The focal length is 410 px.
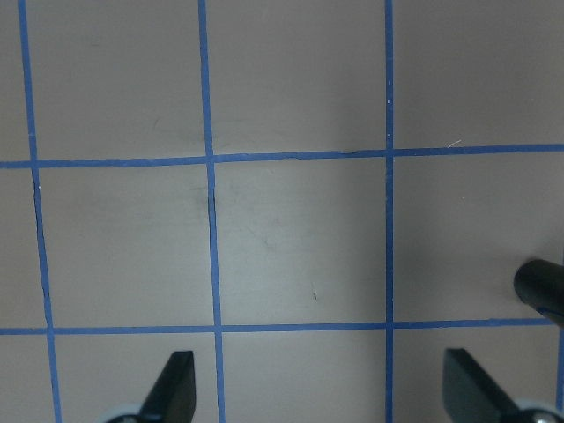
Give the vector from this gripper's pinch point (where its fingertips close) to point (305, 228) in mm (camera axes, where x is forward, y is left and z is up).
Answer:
(395, -15, 34)

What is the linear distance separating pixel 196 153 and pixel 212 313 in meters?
0.222

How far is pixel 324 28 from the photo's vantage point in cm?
52.6

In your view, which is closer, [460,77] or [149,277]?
[460,77]

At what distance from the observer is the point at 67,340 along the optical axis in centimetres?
58.0

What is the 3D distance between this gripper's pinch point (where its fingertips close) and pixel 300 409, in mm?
479

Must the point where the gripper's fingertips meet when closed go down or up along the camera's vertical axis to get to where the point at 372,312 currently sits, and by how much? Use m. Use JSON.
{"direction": "down", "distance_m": 0.082}

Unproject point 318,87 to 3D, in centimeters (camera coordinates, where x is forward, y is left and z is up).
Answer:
(53.4, -4.3, 16.1)

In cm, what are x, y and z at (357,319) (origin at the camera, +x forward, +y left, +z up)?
(56.7, -9.9, -15.1)

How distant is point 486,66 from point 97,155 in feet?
1.727

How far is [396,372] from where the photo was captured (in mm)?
574

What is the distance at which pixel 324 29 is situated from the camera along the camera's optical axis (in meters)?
0.526

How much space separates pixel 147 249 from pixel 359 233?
0.293m

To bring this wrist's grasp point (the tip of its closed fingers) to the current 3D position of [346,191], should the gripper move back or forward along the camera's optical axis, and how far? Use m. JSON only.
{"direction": "forward", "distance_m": 0.388}

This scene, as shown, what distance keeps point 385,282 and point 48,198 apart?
0.476 meters

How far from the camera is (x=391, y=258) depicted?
557 mm

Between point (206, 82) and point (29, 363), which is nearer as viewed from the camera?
point (206, 82)

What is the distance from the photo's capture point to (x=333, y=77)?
0.533 metres

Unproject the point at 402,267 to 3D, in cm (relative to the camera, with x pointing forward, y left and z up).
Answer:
(55.8, -15.9, -7.8)

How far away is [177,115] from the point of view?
542mm

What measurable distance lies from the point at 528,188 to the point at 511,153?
5.2 cm

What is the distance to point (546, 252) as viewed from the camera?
1.807 ft

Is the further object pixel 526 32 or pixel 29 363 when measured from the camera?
pixel 29 363

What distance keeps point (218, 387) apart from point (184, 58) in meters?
0.456

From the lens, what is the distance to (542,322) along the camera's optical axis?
56.1 centimetres
